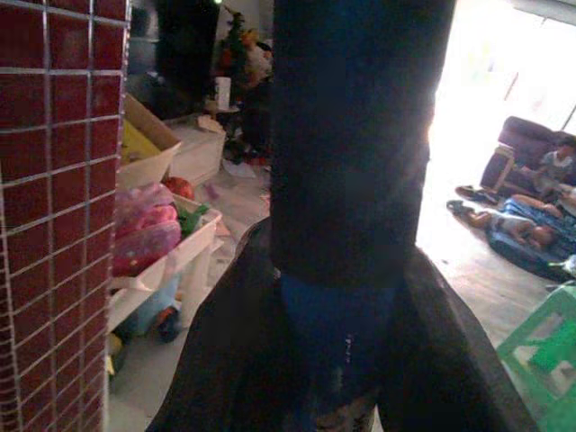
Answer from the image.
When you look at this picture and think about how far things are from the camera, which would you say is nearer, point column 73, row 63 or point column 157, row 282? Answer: Weighing point column 73, row 63 against point column 157, row 282 for camera distance, the nearer is point column 73, row 63.
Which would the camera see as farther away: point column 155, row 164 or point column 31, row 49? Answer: Of point column 155, row 164 and point column 31, row 49, the one sitting further away is point column 155, row 164.
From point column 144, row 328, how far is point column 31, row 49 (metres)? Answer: A straight line from point column 144, row 328 to point column 31, row 49 would be 0.910 metres long.
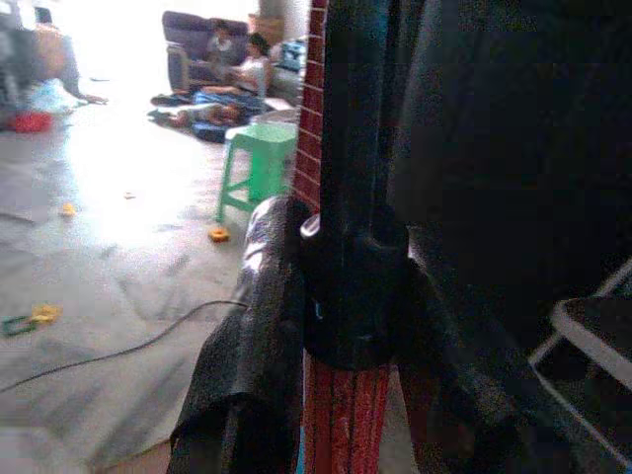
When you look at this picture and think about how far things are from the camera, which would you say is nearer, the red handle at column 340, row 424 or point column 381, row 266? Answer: Weighing the red handle at column 340, row 424 against point column 381, row 266 for camera distance, the nearer is point column 381, row 266.
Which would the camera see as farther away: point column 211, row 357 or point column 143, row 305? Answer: Of point column 211, row 357 and point column 143, row 305, the one sitting further away is point column 143, row 305.
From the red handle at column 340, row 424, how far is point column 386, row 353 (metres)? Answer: A straight line from the red handle at column 340, row 424 to point column 386, row 353 would be 0.025 metres long.
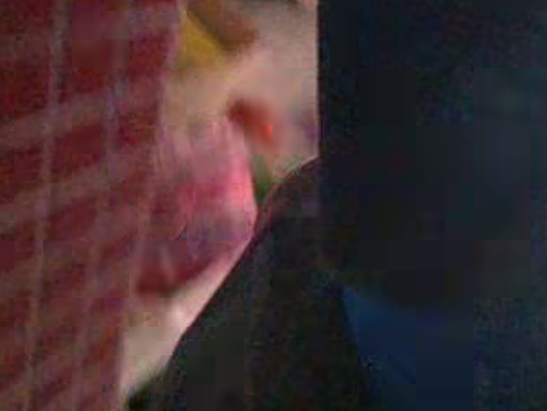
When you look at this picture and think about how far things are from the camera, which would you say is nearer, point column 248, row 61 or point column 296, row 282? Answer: Weighing point column 248, row 61 against point column 296, row 282 for camera distance, the nearer is point column 296, row 282.
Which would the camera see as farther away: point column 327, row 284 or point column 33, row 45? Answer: Of point column 327, row 284 and point column 33, row 45, the one sitting further away is point column 33, row 45.
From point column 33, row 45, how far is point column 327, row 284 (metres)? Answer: A straight line from point column 33, row 45 to point column 327, row 284 would be 0.321 metres long.
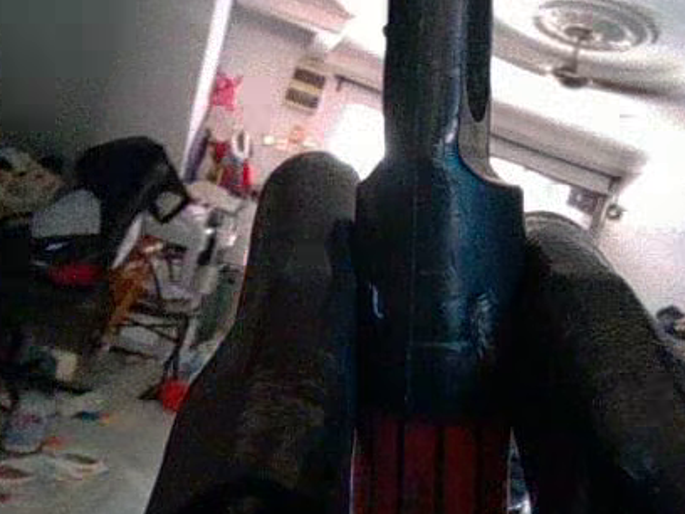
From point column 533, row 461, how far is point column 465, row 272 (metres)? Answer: A straight line from point column 533, row 461 to point column 465, row 272 would be 0.022 metres long.
